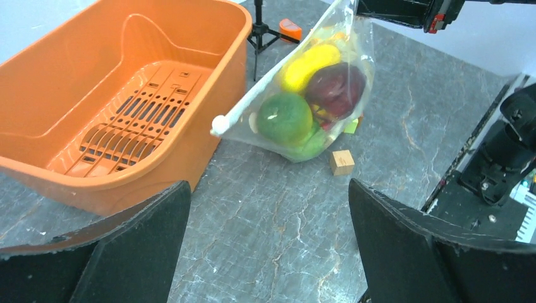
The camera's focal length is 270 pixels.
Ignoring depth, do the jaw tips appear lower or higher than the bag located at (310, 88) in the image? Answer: Lower.
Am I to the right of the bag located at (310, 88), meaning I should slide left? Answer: No.
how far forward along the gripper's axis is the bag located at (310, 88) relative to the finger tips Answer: ~193 millimeters.
